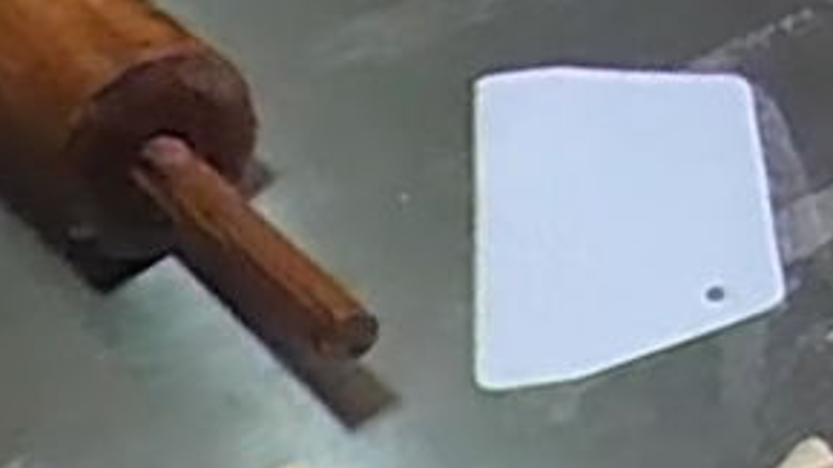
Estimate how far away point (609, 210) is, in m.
0.605
